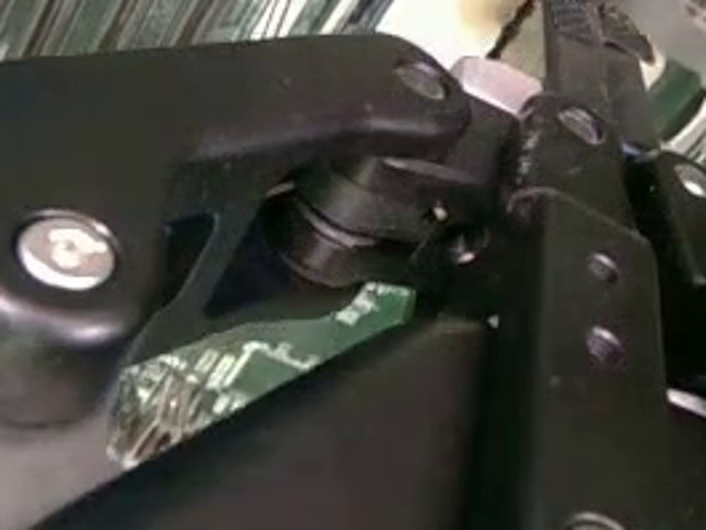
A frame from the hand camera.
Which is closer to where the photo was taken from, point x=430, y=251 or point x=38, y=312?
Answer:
Point x=38, y=312
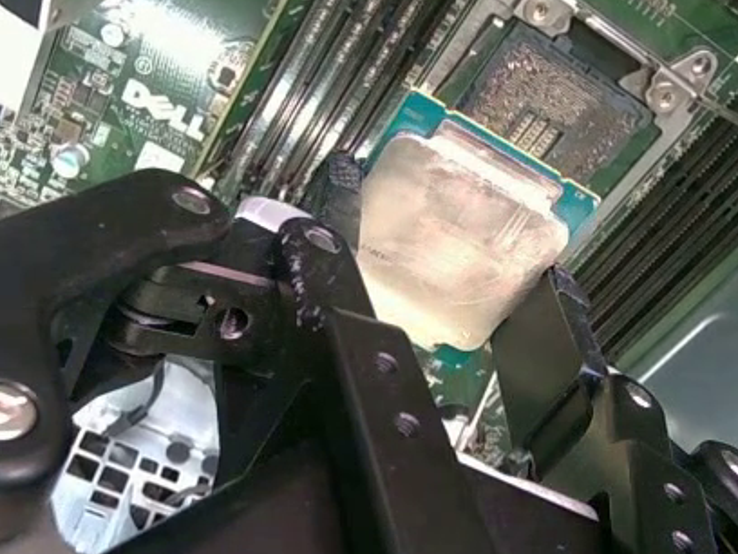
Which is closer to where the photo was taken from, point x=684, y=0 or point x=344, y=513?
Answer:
Point x=344, y=513
